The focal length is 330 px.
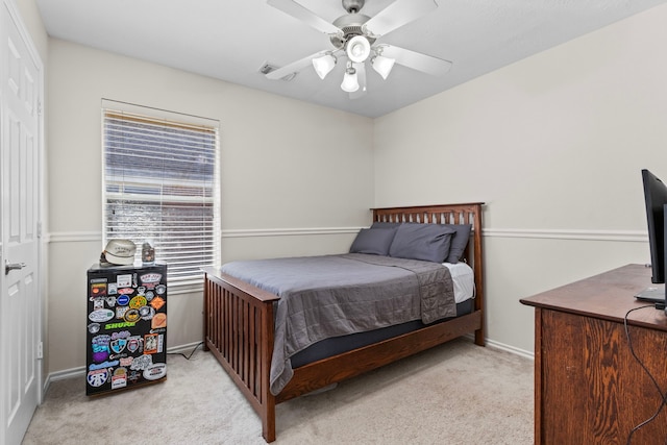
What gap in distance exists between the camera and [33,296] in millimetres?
1954

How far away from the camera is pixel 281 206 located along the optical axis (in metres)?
3.50

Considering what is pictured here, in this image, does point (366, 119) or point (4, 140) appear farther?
point (366, 119)

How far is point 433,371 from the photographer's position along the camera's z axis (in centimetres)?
248

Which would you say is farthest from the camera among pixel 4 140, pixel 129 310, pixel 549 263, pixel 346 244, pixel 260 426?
pixel 346 244

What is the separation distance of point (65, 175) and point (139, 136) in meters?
0.60

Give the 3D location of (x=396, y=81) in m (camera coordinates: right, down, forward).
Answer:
(0.60, -1.33, 3.13)

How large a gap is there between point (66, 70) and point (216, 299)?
2032mm

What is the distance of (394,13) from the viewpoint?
1.60m

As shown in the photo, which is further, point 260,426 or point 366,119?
point 366,119

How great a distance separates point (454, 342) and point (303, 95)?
2876mm

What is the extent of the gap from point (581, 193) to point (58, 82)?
3.92 meters

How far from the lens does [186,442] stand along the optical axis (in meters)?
1.70

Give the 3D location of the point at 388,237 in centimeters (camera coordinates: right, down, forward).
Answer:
(58, 15, 349)

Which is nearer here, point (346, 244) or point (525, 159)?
point (525, 159)

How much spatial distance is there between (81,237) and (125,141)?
2.69 feet

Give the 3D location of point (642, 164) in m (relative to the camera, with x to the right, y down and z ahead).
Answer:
(2.03, -0.38, 2.17)

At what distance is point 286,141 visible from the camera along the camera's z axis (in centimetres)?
353

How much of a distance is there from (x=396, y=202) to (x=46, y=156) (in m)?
3.21

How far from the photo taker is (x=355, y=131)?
410 cm

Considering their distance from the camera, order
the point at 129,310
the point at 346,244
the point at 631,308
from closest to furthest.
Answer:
the point at 631,308 < the point at 129,310 < the point at 346,244

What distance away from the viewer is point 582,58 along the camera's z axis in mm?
2424

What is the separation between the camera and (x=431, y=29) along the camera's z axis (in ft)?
7.50
